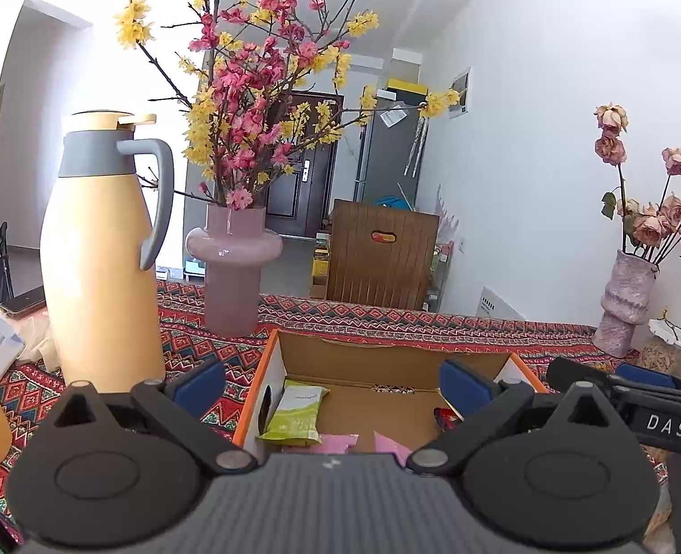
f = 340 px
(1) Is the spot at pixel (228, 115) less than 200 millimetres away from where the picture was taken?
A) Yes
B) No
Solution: B
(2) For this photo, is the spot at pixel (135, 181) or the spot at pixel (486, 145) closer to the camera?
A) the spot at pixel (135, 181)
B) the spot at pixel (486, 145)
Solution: A
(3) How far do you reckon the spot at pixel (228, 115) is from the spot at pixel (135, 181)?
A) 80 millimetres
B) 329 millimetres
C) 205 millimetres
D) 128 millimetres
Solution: D
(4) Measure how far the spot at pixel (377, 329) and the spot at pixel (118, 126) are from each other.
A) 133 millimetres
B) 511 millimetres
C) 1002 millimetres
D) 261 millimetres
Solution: B
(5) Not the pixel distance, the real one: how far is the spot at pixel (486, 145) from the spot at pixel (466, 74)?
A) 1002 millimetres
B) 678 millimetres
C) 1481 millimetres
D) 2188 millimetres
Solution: B
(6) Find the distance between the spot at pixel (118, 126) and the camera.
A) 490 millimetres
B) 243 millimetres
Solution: B
